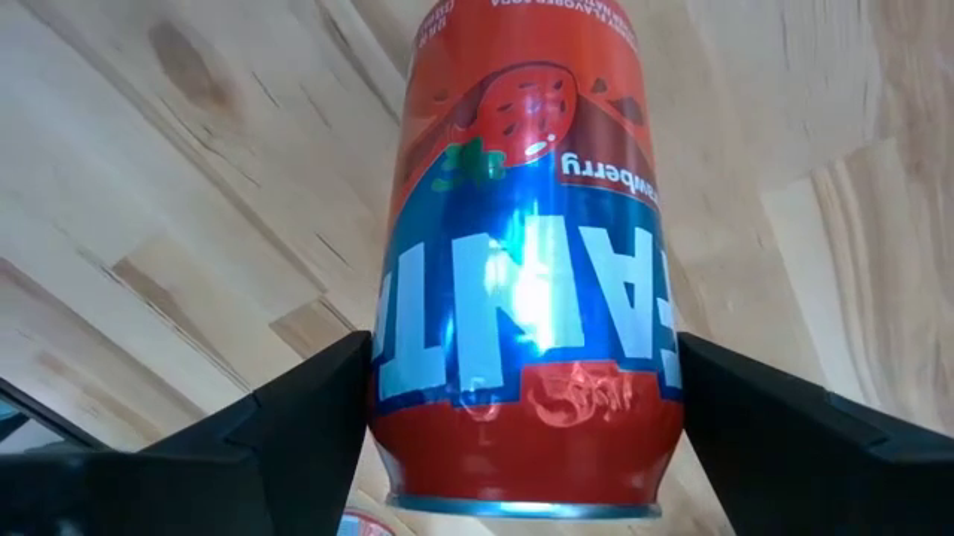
From where this photo was taken, how far away is the red cola can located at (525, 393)?
Options: 8 cm | 15 cm
8 cm
